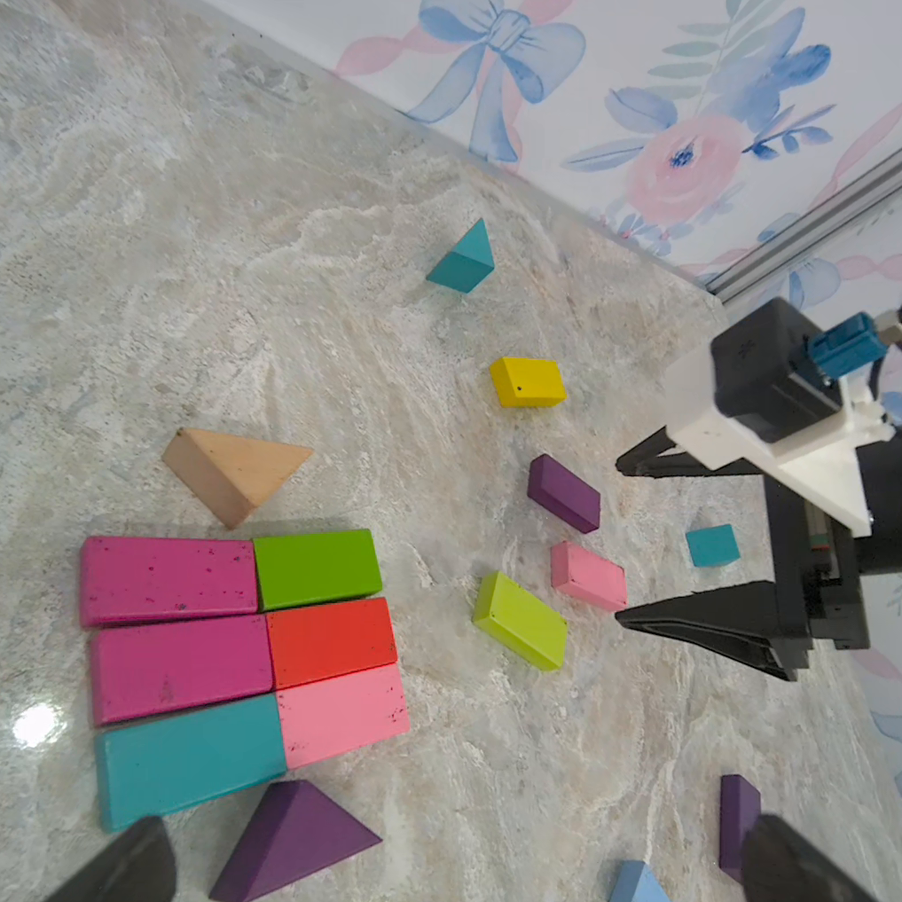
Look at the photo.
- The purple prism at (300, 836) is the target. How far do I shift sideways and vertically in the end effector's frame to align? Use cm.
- Left by 5.7 centimeters, down by 10.6 centimeters
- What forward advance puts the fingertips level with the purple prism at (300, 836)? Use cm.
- ~7.5 centimeters
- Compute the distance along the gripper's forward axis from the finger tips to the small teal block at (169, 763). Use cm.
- ~8.3 centimeters
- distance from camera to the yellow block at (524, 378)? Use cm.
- ~41.7 centimeters
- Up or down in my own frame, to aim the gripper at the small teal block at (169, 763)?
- Down
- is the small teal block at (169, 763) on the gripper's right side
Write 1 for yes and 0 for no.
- 0
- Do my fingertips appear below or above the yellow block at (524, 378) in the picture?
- Below
